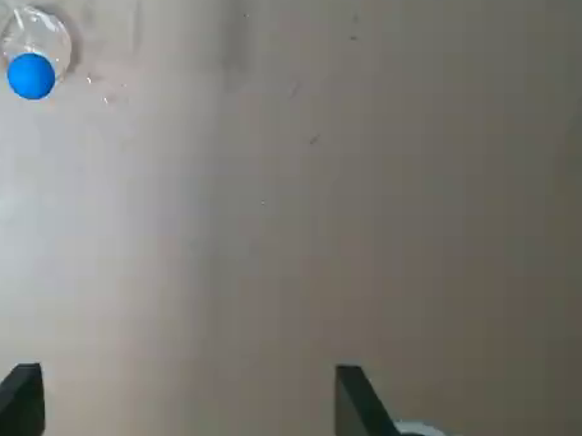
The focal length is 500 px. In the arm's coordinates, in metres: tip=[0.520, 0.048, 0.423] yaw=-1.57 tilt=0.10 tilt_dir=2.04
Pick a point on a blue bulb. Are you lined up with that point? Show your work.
Blue bulb: at (32, 77)
Spot straight below the gripper: (246, 185)
Error right in the image ≈ -0.148 m
Error up in the image ≈ 0.110 m
Image right, in the arm's axes = (cos(yaw), sin(yaw)) = (cos(-1.57), sin(-1.57)) = (0.001, -1.000)
Image up, in the arm's axes = (-sin(yaw), cos(yaw)) = (1.000, 0.001)
Move = error right × image right + error up × image up = -0.148 × (0.001, -1.000) + 0.110 × (1.000, 0.001) = (0.110, 0.148) m
New position = tip + move = (0.520, 0.048) + (0.110, 0.148) = (0.630, 0.196) m
Distance to move = √(0.110² + 0.148²) = 0.184 m
Lined up (within 0.02 m)? 0.184 ≥ 0.02, so no
